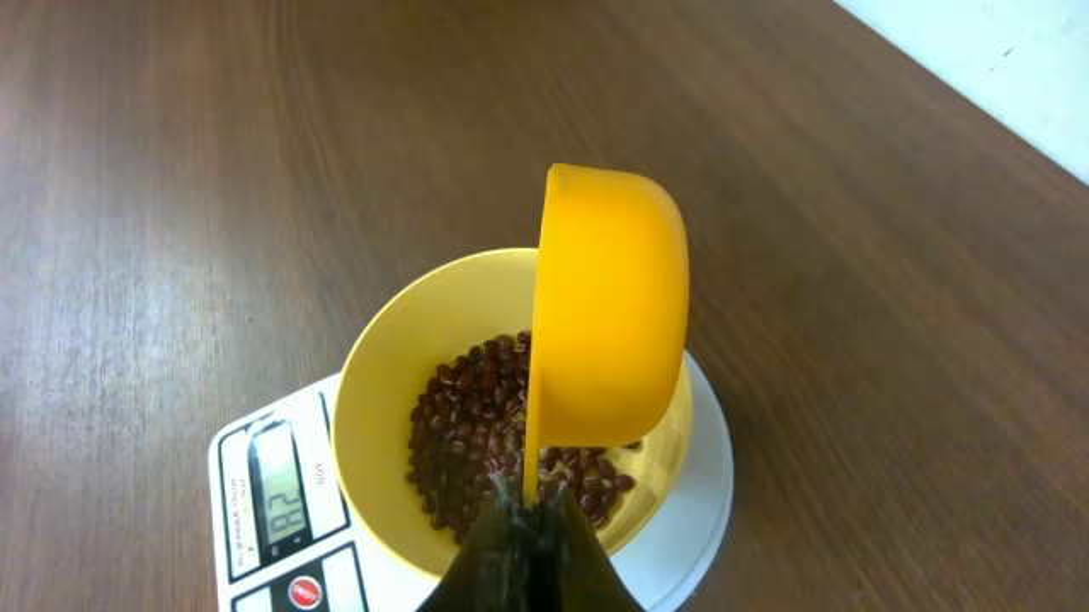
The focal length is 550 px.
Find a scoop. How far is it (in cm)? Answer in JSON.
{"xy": [610, 294], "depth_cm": 10.6}
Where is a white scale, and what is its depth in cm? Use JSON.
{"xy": [300, 558], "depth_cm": 22.4}
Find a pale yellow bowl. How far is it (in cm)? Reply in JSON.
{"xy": [467, 305], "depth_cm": 22.6}
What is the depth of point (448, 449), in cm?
21.4
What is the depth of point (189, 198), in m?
0.38
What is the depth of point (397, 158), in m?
0.38
